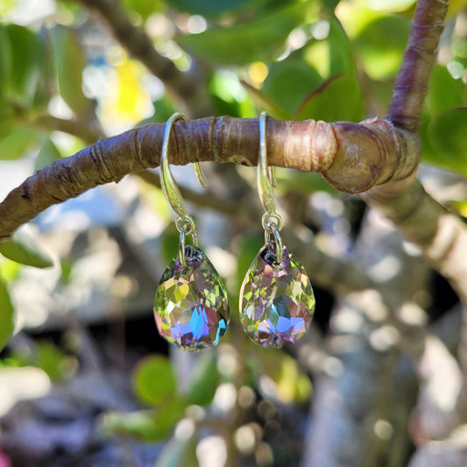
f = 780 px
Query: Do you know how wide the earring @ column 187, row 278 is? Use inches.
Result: 0.5in
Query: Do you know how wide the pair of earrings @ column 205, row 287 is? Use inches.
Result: 1.2in
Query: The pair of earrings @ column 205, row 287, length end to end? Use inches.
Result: 2.0in
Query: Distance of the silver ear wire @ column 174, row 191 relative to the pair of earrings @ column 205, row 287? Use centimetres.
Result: 2.4cm
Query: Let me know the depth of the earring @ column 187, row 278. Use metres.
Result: 0.166m
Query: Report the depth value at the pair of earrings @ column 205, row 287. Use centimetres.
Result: 16.7cm
